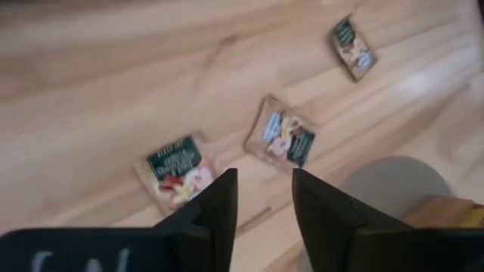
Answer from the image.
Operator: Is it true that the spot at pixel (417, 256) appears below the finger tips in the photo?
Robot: Yes.
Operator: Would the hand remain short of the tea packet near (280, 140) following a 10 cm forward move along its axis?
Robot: Yes.
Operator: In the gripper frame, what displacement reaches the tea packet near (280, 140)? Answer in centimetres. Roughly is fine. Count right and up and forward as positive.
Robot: (3, -4, 15)
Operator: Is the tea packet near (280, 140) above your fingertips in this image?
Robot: Yes.
